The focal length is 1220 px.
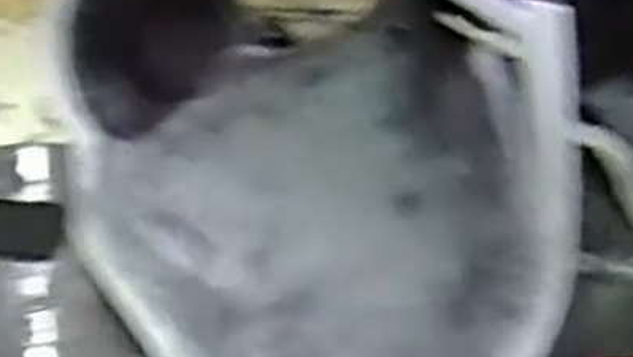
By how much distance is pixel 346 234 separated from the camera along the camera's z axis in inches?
18.36

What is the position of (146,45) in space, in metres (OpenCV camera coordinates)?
(-0.072, -0.056, 0.515)

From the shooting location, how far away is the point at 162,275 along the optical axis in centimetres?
45.6

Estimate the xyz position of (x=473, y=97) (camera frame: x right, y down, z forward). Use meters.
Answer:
(0.056, -0.029, 0.437)

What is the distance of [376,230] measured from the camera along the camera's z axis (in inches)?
18.27

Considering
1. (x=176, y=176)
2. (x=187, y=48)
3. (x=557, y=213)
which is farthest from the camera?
(x=187, y=48)

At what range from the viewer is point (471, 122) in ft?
1.442

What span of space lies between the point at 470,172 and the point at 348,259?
0.058m

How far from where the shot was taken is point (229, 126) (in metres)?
0.499

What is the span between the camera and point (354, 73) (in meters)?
0.501

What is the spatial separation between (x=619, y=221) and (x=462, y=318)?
107 millimetres

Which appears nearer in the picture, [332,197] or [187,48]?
[332,197]

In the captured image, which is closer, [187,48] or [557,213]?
[557,213]

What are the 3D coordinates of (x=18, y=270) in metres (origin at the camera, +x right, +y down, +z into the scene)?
(-0.115, 0.035, 0.471)

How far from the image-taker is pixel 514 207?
17.32 inches

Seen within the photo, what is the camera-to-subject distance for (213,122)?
50.2 cm

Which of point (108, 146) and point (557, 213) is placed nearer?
point (557, 213)

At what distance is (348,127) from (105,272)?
0.361 ft

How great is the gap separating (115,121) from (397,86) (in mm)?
115

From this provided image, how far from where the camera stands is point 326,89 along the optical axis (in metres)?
0.501

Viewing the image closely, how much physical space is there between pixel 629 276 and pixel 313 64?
0.156 meters

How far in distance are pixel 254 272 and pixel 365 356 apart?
0.055 meters

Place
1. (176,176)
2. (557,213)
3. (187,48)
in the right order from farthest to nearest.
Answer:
(187,48) → (176,176) → (557,213)
